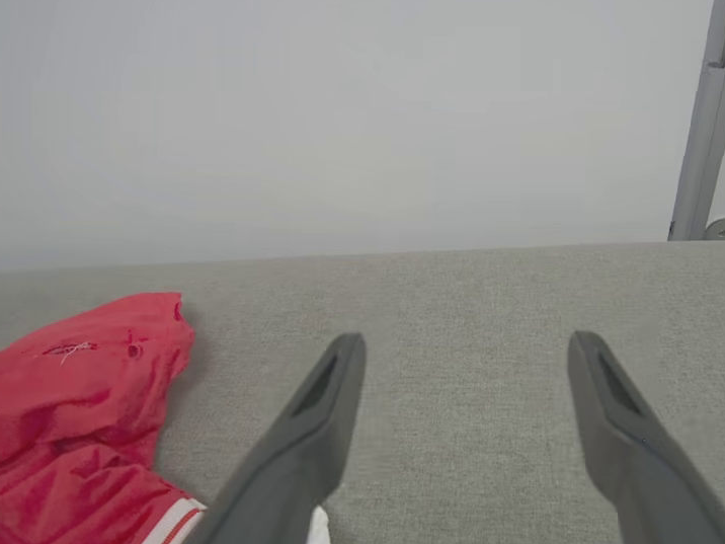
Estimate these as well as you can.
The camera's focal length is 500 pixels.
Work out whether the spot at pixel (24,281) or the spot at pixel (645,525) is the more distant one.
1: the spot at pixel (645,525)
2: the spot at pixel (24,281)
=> 2: the spot at pixel (24,281)
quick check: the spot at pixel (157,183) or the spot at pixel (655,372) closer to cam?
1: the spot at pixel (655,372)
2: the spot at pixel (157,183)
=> 1: the spot at pixel (655,372)
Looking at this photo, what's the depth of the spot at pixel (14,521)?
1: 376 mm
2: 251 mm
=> 2: 251 mm
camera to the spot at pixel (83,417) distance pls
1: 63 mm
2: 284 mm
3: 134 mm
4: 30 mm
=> 2: 284 mm
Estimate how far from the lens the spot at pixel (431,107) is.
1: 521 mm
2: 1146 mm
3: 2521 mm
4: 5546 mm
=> 1: 521 mm
